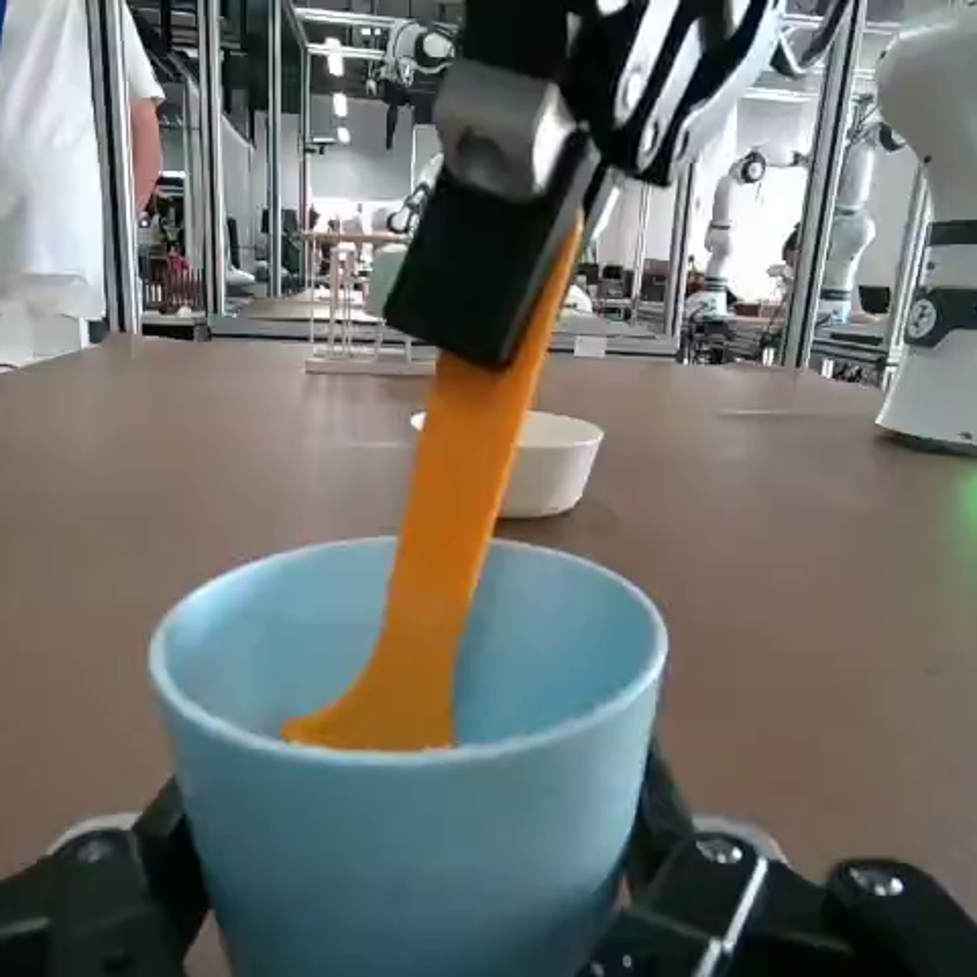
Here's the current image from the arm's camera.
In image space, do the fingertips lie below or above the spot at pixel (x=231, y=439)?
Below
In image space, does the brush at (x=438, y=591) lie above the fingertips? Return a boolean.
True
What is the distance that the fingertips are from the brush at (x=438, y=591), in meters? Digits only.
0.04
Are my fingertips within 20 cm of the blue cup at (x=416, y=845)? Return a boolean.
True
